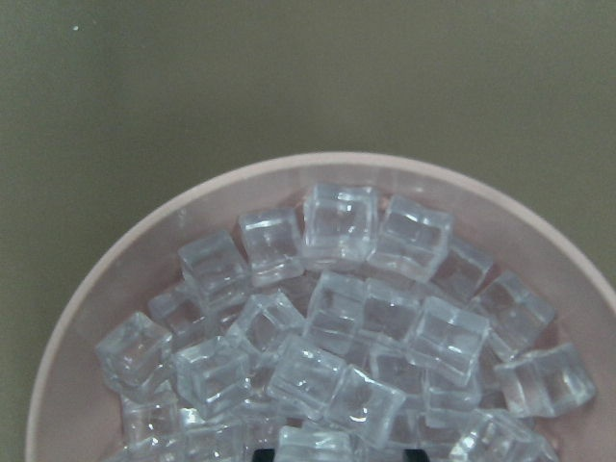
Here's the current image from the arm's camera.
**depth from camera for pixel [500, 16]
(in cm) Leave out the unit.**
22.5

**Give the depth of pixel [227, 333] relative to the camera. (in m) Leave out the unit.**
0.190

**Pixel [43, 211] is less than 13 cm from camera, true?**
No.

